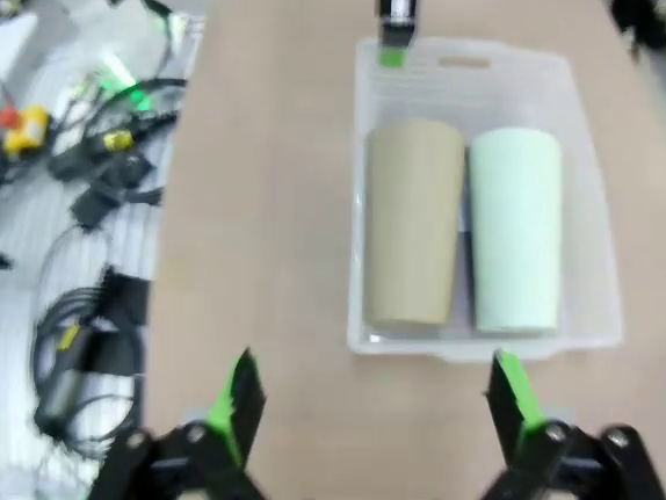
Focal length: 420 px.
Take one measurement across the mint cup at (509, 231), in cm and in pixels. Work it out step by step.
Real size ≈ 7.6 cm
Endpoints: (470, 231), (562, 231)
Apparent size = 562 - 470 = 92 px
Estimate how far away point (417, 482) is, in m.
0.308
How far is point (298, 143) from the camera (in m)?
0.415
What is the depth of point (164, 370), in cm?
33.5
